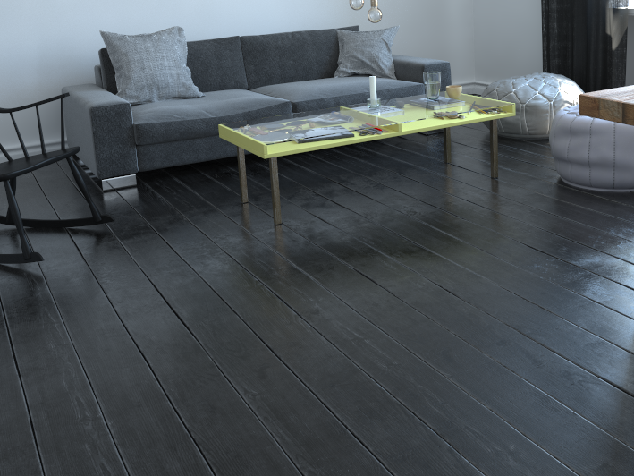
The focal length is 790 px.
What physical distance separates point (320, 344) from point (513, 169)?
7.16 ft

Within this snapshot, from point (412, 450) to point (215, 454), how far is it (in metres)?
0.47

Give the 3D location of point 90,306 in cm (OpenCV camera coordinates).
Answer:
(-81, 24, 291)

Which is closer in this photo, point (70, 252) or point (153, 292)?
point (153, 292)

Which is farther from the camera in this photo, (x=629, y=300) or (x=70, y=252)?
(x=70, y=252)

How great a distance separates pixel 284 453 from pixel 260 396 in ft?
0.90

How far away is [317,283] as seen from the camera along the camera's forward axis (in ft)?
9.73

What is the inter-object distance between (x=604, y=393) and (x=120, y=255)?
206 cm

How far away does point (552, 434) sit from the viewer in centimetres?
198

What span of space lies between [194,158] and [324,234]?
139 centimetres

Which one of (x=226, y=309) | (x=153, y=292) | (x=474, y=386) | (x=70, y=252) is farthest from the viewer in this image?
(x=70, y=252)

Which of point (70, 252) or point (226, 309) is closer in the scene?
point (226, 309)

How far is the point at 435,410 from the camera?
2117mm

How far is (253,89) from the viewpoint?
533 centimetres

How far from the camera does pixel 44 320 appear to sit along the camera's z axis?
2.82 meters

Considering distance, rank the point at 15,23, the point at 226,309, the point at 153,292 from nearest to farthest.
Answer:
the point at 226,309, the point at 153,292, the point at 15,23

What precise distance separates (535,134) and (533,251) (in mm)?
1956

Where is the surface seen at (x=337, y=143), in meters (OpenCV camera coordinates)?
(0.09, -0.43, 3.58)

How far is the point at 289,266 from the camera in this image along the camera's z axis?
3144 mm

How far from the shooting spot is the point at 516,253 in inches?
123

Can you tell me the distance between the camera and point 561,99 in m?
4.77

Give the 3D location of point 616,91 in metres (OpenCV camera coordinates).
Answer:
(0.91, -0.44, 2.33)

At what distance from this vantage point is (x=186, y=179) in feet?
14.9
